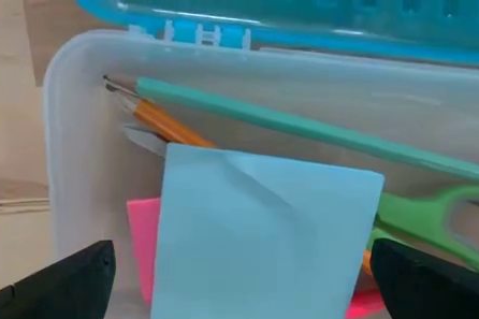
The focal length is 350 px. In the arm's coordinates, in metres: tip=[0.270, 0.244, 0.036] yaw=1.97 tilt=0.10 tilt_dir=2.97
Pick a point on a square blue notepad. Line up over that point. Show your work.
Square blue notepad: at (262, 247)
Where the gripper would land: (241, 233)
Offset right in the image ≈ 0.008 m
Offset up in the image ≈ -0.005 m
Image right, in the arm's axes = (cos(yaw), sin(yaw)) = (cos(1.97), sin(1.97)) = (-0.389, 0.921)
Image up, in the arm's axes = (-sin(yaw), cos(yaw)) = (-0.921, -0.389)
Move = offset right × image right + offset up × image up = 0.008 × (-0.389, 0.921) + (-0.005) × (-0.921, -0.389) = (0.001, 0.009) m
Goal = tip + move = (0.270, 0.244) + (0.001, 0.009) = (0.271, 0.253) m
Distance to move = √(0.001² + 0.009²) = 0.009 m
Lined up already (within 0.02 m)? 0.009 < 0.02, so yes
